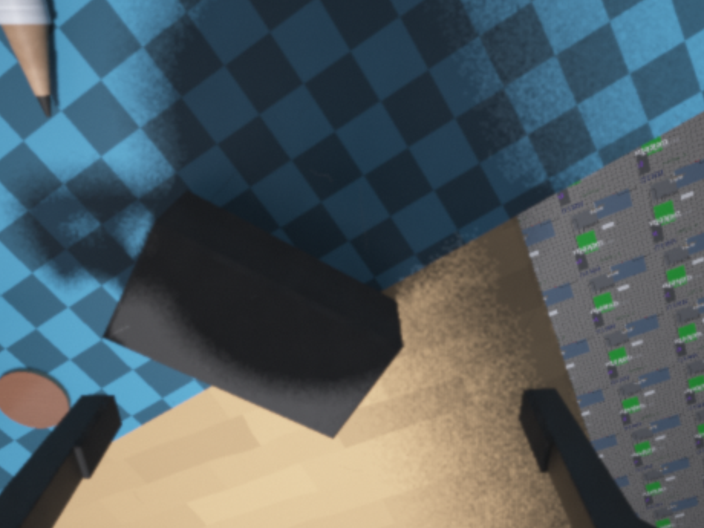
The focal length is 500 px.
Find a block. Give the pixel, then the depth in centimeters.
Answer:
(256, 317), 12.6 centimeters

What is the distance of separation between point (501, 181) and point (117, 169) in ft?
0.345

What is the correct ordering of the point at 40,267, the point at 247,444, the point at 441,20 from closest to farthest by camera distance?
the point at 441,20
the point at 40,267
the point at 247,444

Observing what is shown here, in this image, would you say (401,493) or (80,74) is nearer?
(80,74)

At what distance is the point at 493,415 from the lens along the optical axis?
174mm

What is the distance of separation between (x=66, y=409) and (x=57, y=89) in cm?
10.5

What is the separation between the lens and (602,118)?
0.130 meters

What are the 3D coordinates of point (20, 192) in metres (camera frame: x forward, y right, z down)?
(0.140, -0.092, -0.020)

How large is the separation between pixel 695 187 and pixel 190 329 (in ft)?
3.613

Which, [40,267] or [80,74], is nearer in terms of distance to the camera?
[80,74]

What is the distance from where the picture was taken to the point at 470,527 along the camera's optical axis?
19.9 cm

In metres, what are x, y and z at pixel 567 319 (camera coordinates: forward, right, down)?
(1.087, 0.471, 0.120)

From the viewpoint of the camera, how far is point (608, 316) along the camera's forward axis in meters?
1.082

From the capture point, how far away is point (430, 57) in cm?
12.4

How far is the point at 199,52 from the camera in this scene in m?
0.124

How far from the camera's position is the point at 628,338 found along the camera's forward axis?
3.634 feet

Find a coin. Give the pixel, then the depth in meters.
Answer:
[31,398], 0.169 meters

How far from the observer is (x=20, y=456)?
184 mm

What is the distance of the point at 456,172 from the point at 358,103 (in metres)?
0.032
